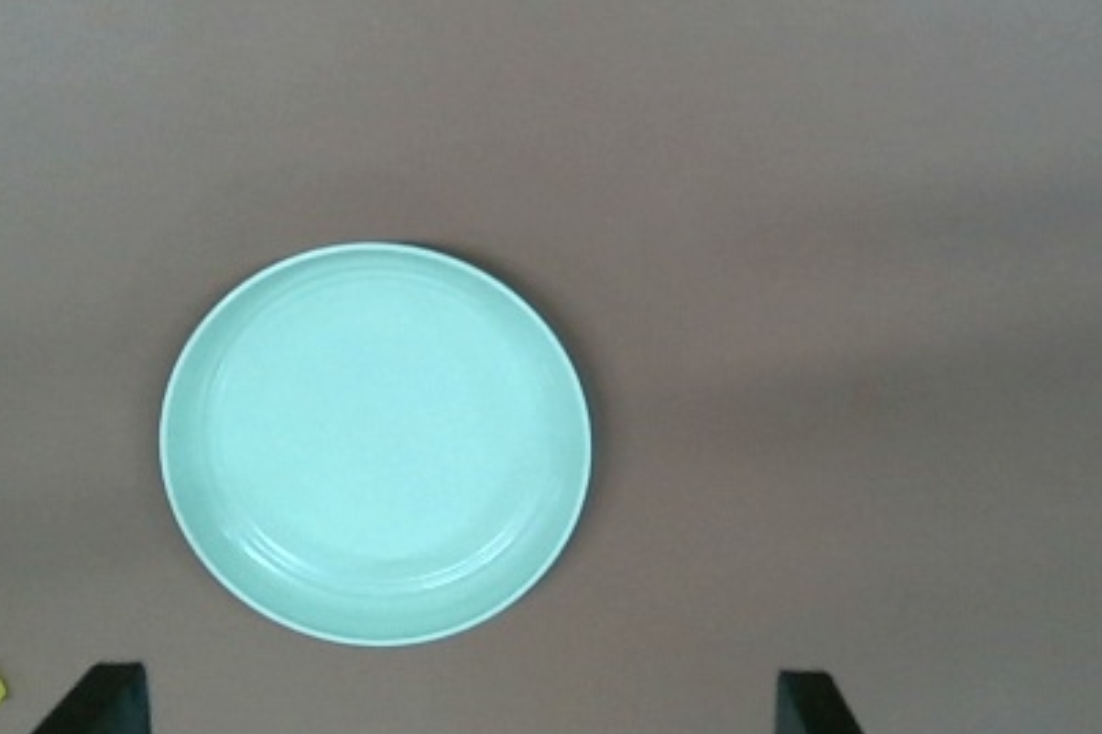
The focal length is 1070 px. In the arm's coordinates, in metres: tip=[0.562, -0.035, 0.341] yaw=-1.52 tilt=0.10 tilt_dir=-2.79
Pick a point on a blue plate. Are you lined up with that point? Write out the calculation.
Blue plate: pixel (375, 438)
Going straight down, the gripper lands at: (489, 289)
Error right in the picture ≈ -0.057 m
Error up in the picture ≈ -0.076 m
Picture right, in the arm's axes = (cos(yaw), sin(yaw)) = (cos(-1.52), sin(-1.52)) = (0.051, -0.999)
Picture up, in the arm's axes = (-sin(yaw), cos(yaw)) = (0.999, 0.051)
Move = error right × picture right + error up × picture up = -0.057 × (0.051, -0.999) + (-0.076) × (0.999, 0.051) = (-0.079, 0.053) m
New position = tip + move = (0.562, -0.035) + (-0.079, 0.053) = (0.483, 0.018) m
Length of the move = √((-0.079)² + 0.053²) = 0.095 m
Lined up (within 0.02 m)? 0.095 ≥ 0.02, so no
